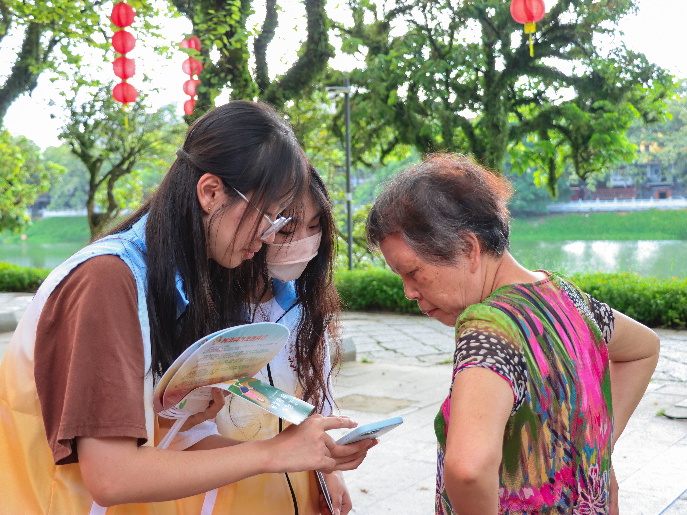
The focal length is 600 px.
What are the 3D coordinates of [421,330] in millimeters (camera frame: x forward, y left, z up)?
(7941, -1032, -961)

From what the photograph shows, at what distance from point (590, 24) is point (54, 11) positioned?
924cm

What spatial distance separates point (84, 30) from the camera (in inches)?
278

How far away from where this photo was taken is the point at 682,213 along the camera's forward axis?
84.8 ft

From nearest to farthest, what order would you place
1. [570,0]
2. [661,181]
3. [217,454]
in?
[217,454], [570,0], [661,181]

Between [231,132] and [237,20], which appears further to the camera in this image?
[237,20]

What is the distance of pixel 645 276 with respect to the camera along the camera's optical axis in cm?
1016

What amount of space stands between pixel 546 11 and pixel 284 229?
7.18 metres

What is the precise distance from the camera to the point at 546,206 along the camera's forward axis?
98.2 ft

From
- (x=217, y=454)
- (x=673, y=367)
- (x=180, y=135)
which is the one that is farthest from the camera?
(x=180, y=135)

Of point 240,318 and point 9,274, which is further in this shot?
point 9,274

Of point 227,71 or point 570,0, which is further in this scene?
point 570,0

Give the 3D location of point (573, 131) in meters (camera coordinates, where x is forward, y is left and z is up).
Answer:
(12.44, -4.73, 2.59)

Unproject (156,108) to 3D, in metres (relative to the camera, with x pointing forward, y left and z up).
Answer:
(16.44, 5.17, 4.13)

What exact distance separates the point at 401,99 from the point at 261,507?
11.9 m

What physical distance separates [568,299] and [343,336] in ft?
20.4

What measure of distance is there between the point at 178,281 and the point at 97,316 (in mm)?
216

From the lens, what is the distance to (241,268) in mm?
1529

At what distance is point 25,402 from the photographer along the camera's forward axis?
1041mm

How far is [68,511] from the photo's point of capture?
1.05 metres

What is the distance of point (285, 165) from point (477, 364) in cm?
57

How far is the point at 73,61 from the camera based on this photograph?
27.8ft

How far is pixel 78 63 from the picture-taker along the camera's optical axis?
8.73 metres
